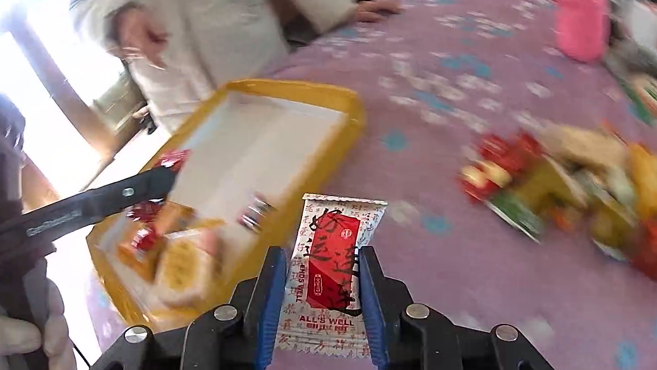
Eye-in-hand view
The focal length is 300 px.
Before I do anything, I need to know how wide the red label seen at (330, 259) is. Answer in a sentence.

The physical width of the red label seen at (330, 259) comes out to 0.7 inches.

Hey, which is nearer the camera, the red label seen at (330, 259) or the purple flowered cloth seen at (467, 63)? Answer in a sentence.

Between the red label seen at (330, 259) and the purple flowered cloth seen at (467, 63), the one that comes first in depth is the red label.

